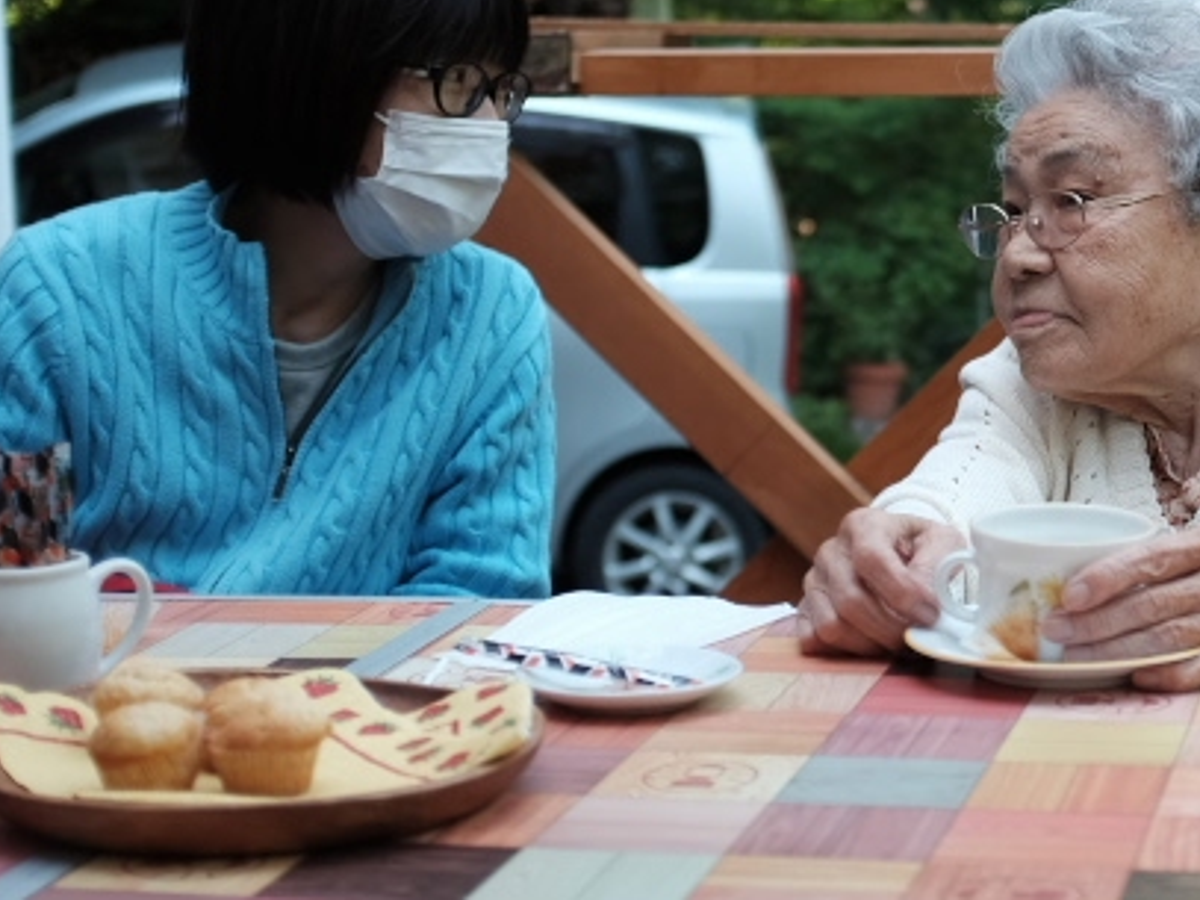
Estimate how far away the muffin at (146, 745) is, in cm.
146.6
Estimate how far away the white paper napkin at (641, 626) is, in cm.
192.8
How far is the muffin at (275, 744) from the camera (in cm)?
145.2
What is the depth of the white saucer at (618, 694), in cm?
171.8
